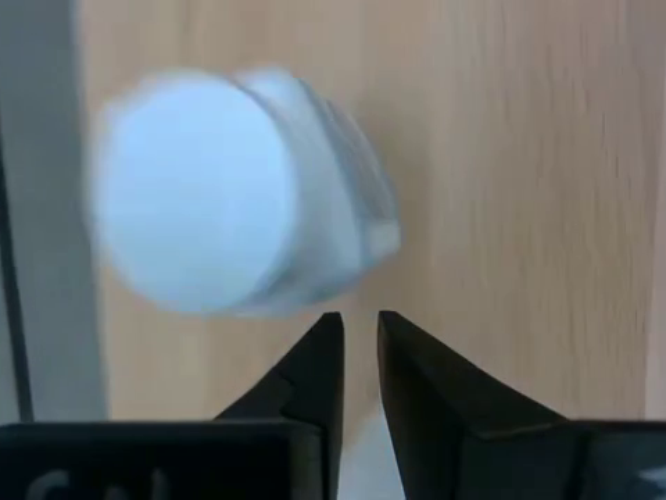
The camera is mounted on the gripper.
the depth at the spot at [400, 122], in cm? About 14.5 cm from the camera.
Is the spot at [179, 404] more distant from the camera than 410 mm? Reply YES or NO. NO
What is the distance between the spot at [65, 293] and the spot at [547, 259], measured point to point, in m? About 1.536 m, straight-line.
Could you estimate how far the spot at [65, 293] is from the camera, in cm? Its depth is about 137.2 cm.
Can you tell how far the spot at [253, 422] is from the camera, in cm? About 3.5 cm.
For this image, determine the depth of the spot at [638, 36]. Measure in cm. 12.6 cm or so.
